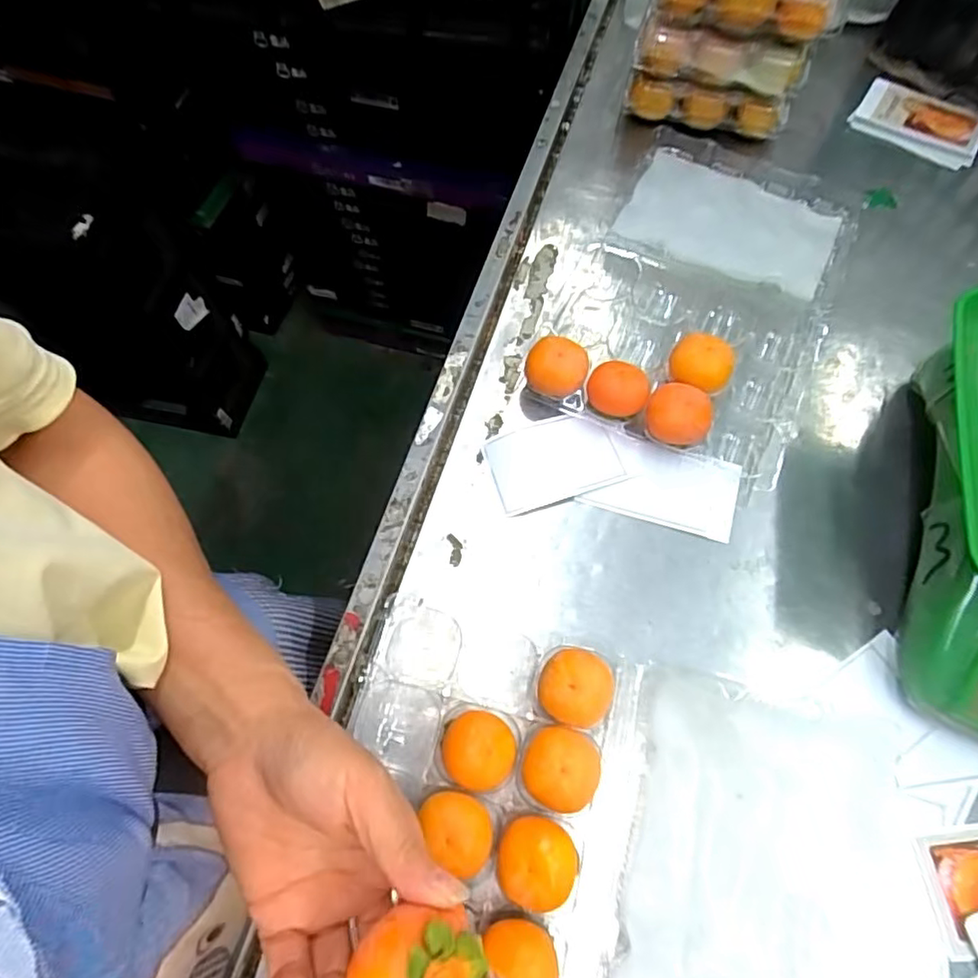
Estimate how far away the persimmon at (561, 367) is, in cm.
50.9
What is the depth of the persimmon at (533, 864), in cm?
36.7
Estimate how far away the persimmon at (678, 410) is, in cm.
48.0
